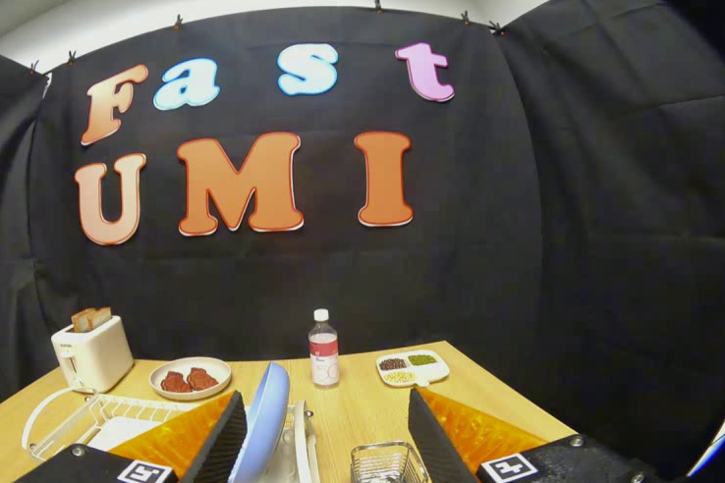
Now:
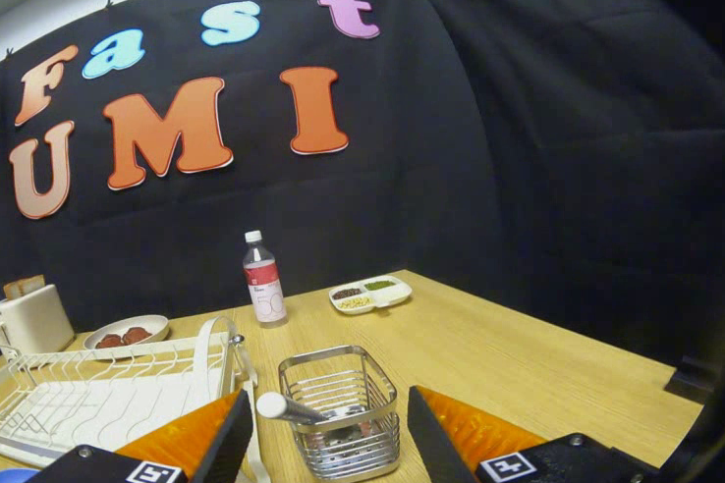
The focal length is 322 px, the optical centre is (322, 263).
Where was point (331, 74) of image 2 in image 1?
[404, 141]
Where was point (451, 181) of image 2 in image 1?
[500, 258]
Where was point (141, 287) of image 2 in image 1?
[203, 328]
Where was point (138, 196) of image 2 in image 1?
[207, 243]
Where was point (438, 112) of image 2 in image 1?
[499, 188]
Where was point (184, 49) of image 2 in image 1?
[260, 94]
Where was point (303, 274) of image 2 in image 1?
[353, 336]
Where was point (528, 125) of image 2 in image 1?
[580, 209]
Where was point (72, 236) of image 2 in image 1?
[137, 267]
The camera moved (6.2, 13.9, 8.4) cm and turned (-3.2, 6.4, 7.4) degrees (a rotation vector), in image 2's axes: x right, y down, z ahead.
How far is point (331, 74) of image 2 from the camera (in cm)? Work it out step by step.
Match in image 1: (404, 141)
Lens distortion: too large to triangulate
Estimated depth: about 74.8 cm
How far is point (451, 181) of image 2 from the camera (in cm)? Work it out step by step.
Match in image 1: (500, 258)
Lens distortion: too large to triangulate
Estimated depth: about 84.5 cm
